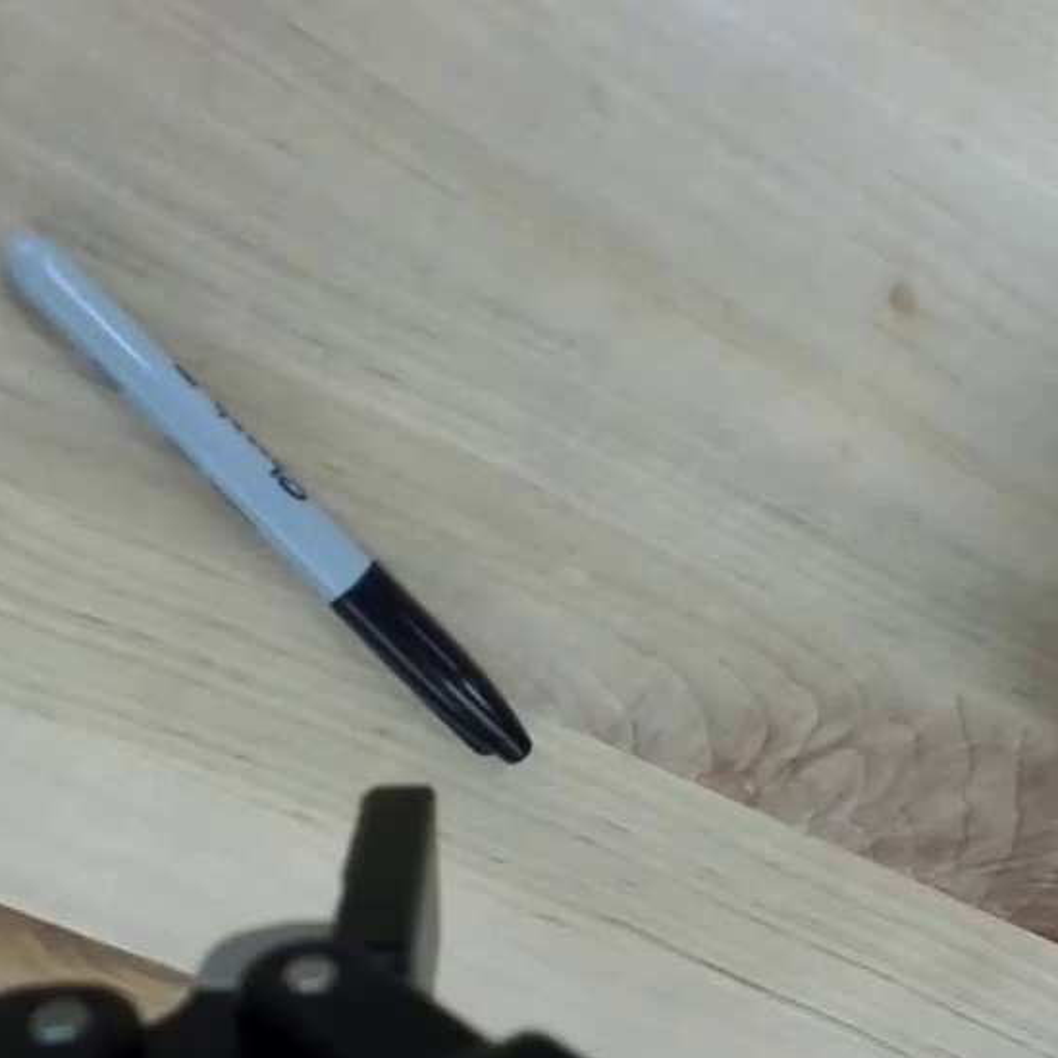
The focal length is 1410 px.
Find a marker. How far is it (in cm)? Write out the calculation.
Pixel: (330, 561)
Opposite edges: (8, 239), (525, 756)
Apparent span = √((525 − 8)² + (756 − 239)²) = 731 px
Actual span ≈ 13.8 cm
Distance = focal length × actual span / apparent span = 1410 × 13.8 / 731 = 26.6 cm
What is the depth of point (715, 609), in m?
0.298
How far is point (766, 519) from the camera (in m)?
0.294
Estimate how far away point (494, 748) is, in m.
0.293
